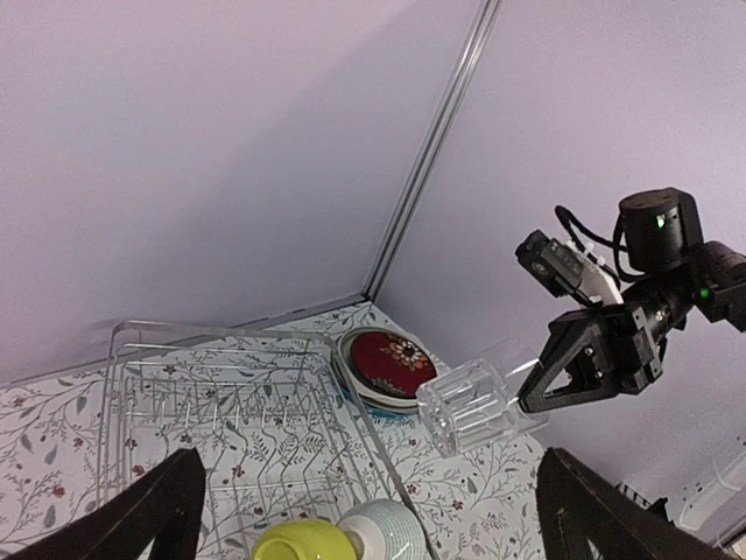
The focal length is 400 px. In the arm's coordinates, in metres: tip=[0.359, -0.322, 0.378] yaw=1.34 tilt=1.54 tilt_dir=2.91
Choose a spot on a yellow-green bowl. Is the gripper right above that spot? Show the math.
Yellow-green bowl: pixel (304, 539)
Where the gripper would land: below the image
Error right in the image ~ 0.038 m
Error up in the image ~ 0.101 m
Image right, in the arm's axes = (cos(yaw), sin(yaw)) = (cos(1.34), sin(1.34)) = (0.229, 0.973)
Image up, in the arm's axes = (-sin(yaw), cos(yaw)) = (-0.973, 0.229)
Move = error right * image right + error up * image up = 0.038 * (0.229, 0.973) + 0.101 * (-0.973, 0.229) = (-0.090, 0.060) m
Goal = tip + move = (0.359, -0.322) + (-0.090, 0.060) = (0.269, -0.262) m
Length of the move = sqrt((-0.090)**2 + 0.060**2) = 0.108 m
Lined up (within 0.02 m)? 0.108 >= 0.02, so no
